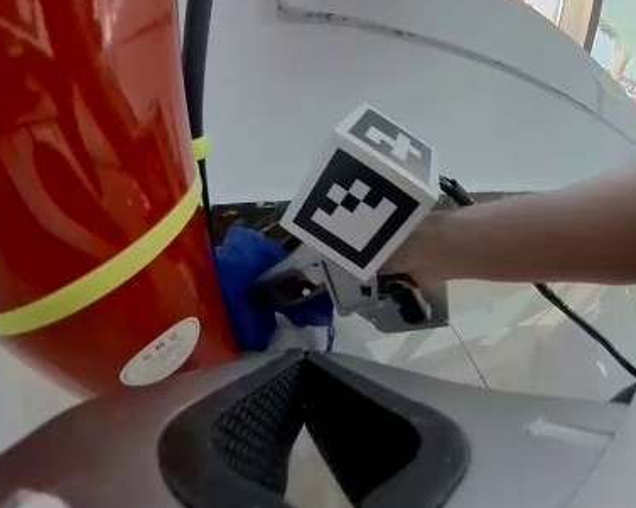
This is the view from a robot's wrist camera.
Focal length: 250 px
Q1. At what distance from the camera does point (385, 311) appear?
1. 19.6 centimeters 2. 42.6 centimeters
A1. 1

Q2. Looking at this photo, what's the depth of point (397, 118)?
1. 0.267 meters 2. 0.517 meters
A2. 1

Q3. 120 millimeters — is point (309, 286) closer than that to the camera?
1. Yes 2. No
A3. 2

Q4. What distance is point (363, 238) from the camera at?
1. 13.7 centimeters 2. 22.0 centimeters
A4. 1

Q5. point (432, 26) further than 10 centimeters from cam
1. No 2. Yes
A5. 2

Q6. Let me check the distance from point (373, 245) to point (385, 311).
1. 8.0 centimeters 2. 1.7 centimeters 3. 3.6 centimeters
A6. 1

